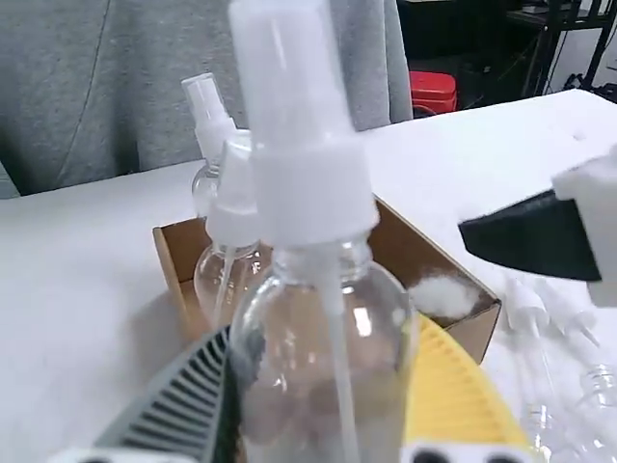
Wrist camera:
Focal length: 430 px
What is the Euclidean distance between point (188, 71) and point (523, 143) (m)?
about 0.361m

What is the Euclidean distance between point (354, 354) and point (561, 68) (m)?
about 2.184m

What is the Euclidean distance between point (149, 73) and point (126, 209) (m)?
about 0.124m

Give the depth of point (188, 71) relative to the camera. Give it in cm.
about 40.4cm

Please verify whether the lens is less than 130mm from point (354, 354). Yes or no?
yes

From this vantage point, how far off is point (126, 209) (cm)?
about 38.7cm

